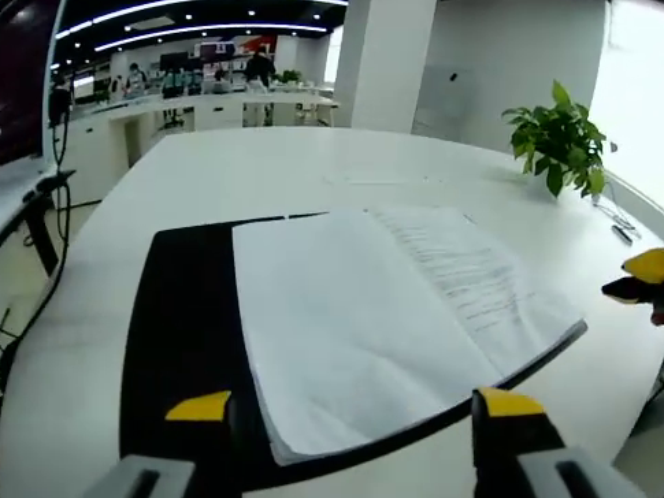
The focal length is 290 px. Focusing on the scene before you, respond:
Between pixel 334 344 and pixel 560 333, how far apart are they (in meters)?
0.244

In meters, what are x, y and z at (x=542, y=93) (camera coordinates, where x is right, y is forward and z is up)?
(1.898, 1.843, 1.490)

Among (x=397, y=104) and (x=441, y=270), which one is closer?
(x=441, y=270)

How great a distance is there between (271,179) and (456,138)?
10.234 ft

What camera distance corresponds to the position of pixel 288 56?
5.704m

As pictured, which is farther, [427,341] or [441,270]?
[441,270]

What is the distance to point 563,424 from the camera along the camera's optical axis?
15.3 cm

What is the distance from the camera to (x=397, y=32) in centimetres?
223.3

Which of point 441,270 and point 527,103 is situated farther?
point 527,103

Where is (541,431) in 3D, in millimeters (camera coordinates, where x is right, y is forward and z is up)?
(66, 60, -58)

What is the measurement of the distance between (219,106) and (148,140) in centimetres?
149.3

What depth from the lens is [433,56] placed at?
3.002 metres

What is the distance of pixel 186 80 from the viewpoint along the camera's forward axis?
408.4 cm

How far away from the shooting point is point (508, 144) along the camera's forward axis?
7.640 ft

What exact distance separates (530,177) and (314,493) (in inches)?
37.58

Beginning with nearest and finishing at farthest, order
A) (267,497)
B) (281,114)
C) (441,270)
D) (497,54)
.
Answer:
1. (267,497)
2. (441,270)
3. (497,54)
4. (281,114)

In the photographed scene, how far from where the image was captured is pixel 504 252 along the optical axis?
1.196ft

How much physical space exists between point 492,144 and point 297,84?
3.769 m

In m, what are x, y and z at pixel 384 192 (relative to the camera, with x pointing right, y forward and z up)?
(0.095, 0.519, 0.106)

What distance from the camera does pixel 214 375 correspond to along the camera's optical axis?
189 mm

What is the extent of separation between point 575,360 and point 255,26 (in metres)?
7.405

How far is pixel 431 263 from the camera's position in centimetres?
32.0

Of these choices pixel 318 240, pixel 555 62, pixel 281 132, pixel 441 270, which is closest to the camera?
pixel 441 270
